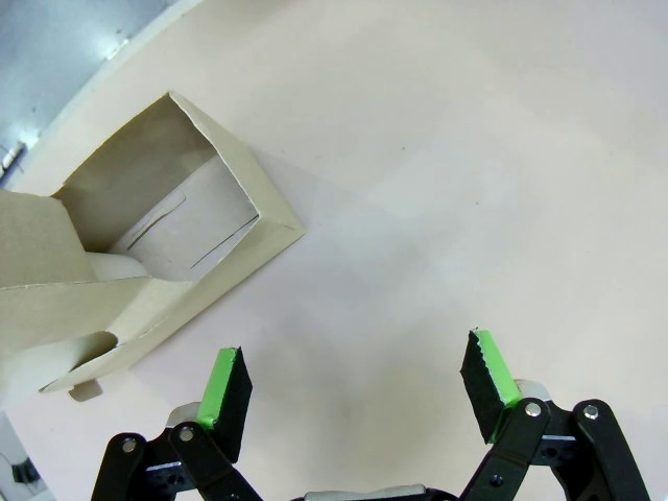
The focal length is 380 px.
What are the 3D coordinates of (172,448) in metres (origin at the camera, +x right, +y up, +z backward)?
(-0.043, -0.051, -0.085)

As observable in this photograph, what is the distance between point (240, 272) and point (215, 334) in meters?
0.058

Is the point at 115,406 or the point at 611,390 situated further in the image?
the point at 115,406

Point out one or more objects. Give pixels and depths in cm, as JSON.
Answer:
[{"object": "carrier", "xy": [158, 262], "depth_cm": 26.0}]

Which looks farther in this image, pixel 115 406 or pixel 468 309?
pixel 115 406

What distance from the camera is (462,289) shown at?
0.231 m

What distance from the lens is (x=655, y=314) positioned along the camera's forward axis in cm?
20.8

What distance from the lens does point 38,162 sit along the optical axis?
286mm

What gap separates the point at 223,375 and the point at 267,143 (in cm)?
18.3

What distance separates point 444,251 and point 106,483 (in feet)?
0.708

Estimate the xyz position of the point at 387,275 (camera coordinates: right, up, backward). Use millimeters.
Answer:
(34, -12, -238)

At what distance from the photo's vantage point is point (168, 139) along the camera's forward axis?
0.671 ft

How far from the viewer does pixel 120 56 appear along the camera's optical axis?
4.222 ft

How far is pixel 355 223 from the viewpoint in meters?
0.243

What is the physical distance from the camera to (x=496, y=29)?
0.237 meters

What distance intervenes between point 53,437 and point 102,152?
0.968 ft

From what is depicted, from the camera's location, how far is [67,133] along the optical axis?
0.282 meters
